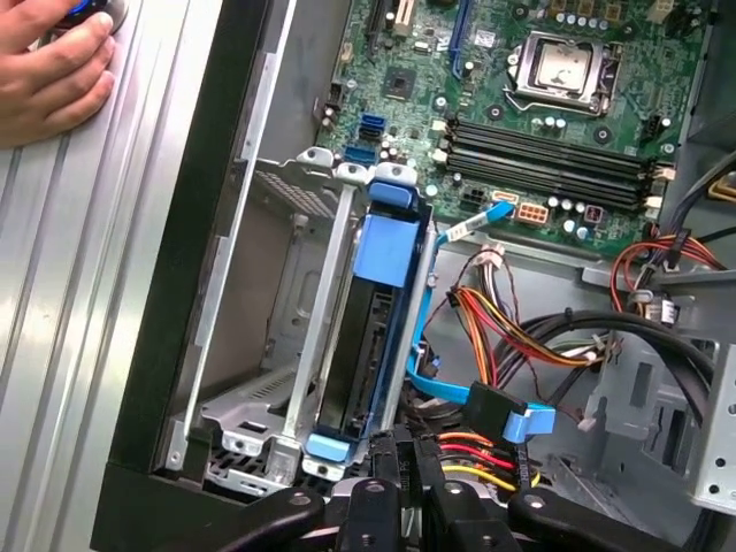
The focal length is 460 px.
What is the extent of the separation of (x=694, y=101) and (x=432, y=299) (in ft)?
0.766

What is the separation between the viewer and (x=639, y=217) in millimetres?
316

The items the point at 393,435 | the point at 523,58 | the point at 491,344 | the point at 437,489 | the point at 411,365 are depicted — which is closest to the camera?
the point at 437,489

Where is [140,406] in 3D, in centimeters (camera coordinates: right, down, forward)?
(-9.0, 5.0, 17.9)

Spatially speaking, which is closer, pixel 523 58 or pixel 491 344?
pixel 491 344

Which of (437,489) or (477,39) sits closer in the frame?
(437,489)

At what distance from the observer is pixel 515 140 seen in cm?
32.1

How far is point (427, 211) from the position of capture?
19.8 cm

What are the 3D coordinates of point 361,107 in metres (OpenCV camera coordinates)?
(-0.005, -0.130, 0.339)

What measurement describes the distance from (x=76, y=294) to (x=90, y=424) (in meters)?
0.108

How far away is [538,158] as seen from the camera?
1.044ft

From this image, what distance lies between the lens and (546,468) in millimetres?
310

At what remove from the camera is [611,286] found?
304 mm

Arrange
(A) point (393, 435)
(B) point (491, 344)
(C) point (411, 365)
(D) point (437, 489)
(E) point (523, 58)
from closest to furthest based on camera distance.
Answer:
(D) point (437, 489) < (A) point (393, 435) < (C) point (411, 365) < (B) point (491, 344) < (E) point (523, 58)

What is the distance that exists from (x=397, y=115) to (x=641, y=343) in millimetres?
224

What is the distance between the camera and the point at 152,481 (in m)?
0.178

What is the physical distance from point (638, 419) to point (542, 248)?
12.7 cm

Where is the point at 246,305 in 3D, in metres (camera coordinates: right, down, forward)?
(-0.075, 0.015, 0.283)

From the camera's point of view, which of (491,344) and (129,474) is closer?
(129,474)

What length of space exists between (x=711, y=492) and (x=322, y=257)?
0.265 meters

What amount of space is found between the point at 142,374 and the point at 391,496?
0.119m

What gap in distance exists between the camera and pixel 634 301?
0.289m

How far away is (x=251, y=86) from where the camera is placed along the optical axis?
18.3 centimetres
